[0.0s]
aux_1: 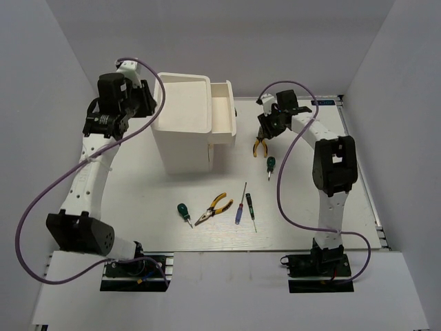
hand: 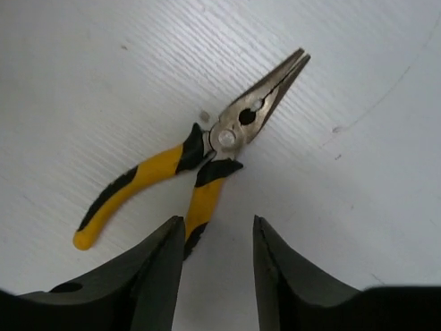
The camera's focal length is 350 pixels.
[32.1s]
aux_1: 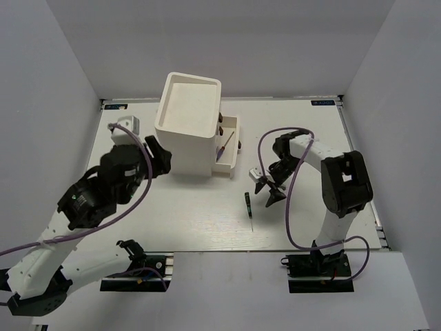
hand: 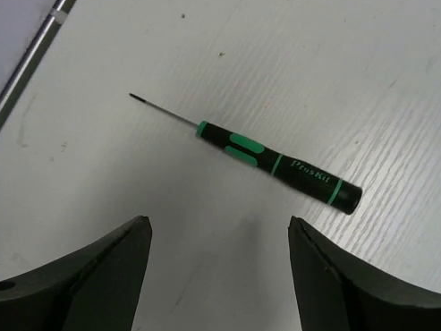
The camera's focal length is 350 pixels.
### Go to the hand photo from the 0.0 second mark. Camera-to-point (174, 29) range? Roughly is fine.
approx. 19 cm

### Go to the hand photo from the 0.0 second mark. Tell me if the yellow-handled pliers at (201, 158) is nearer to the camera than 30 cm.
yes

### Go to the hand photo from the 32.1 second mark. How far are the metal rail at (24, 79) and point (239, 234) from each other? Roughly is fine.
approx. 17 cm

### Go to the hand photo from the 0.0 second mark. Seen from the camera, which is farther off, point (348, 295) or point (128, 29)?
point (128, 29)

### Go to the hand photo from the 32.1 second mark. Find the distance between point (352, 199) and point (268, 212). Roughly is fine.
approx. 5 cm

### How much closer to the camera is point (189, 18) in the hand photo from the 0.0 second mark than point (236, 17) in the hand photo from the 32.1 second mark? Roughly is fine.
3 cm

